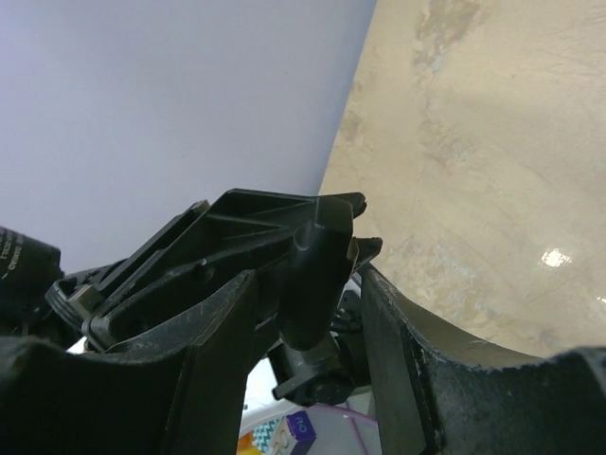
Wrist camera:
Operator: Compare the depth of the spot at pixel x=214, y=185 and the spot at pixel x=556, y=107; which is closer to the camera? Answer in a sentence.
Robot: The spot at pixel x=556, y=107 is in front.
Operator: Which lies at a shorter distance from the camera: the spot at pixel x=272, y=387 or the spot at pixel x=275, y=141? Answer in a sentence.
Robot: The spot at pixel x=272, y=387 is closer to the camera.
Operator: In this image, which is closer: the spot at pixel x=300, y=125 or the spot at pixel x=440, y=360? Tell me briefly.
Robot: Should be the spot at pixel x=440, y=360.
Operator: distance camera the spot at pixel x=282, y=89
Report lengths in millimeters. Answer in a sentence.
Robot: The spot at pixel x=282, y=89 sits about 541 mm away.
